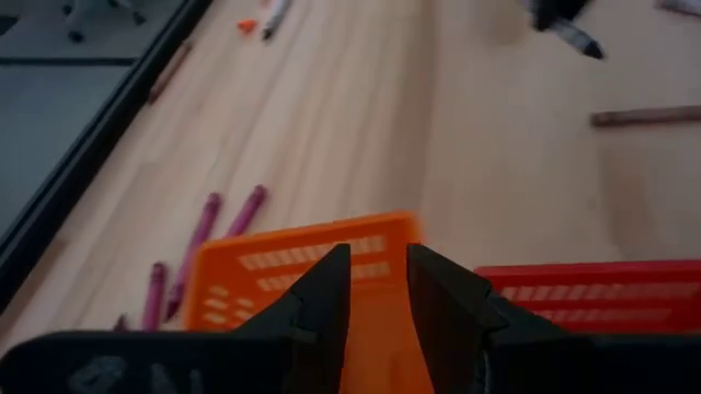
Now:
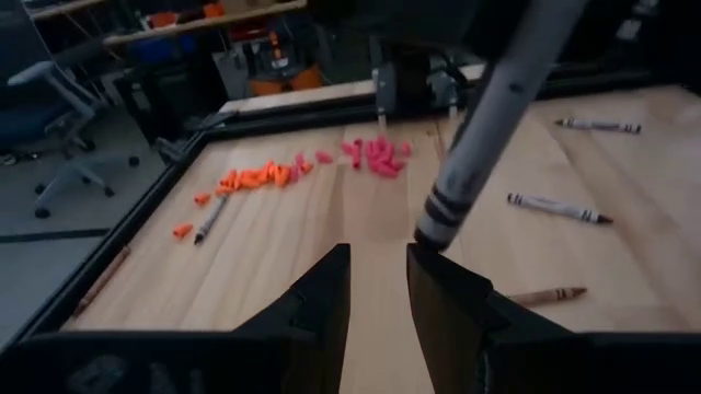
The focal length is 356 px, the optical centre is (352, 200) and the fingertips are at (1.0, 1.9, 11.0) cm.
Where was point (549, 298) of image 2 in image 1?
[698, 114]
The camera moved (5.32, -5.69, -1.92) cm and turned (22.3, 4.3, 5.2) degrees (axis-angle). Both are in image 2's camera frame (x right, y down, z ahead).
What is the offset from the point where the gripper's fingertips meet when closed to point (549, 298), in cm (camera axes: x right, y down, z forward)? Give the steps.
Same point in image 1: (698, 114)
Lens distortion: small
Corrected for the turn = (698, 114) rotated by (-22.3, -4.3, -5.2) degrees = (638, 228)
Disparity in x = 638 − 549 = 89 px
Pixels from centre = 638 − 352 = 286 px
Depth = (focal length × move right − pixels from centre × move ahead) / disparity = (356 × 5.32 − 286 × (-1.92)) / 89 = (1893.92 − (-549.12)) / 89 = 2443.04 / 89 = 27.4 cm
Right of the camera = (x − centre x) × depth / focal length = (549 − 352) × 27.4 / 356 = 15.2 cm
Down from the camera = (y − centre y) × depth / focal length = (298 − 200) × 27.4 / 356 = 7.5 cm
Offset = (right, down, depth) − fingertips = (15.2, 7.5, 27.4) − (1.0, 1.9, 11.0) = (14.2, 5.6, 16.4) cm
If I closed now, would that point be between the fingertips? no
